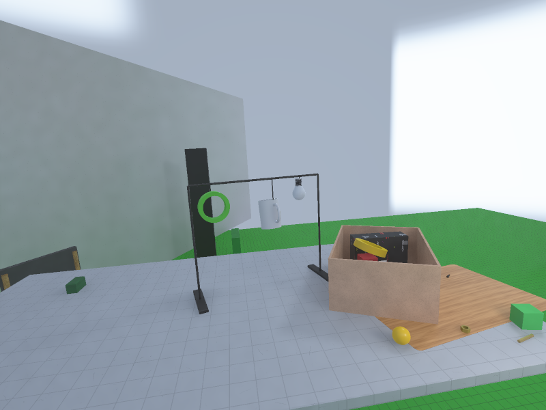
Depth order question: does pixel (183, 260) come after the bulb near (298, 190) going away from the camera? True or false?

True

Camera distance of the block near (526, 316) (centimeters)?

74.4 cm

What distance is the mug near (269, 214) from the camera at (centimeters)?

103.2 cm

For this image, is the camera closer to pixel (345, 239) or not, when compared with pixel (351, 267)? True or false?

False

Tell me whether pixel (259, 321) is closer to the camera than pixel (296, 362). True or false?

False

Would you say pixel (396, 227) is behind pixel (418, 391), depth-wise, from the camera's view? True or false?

True

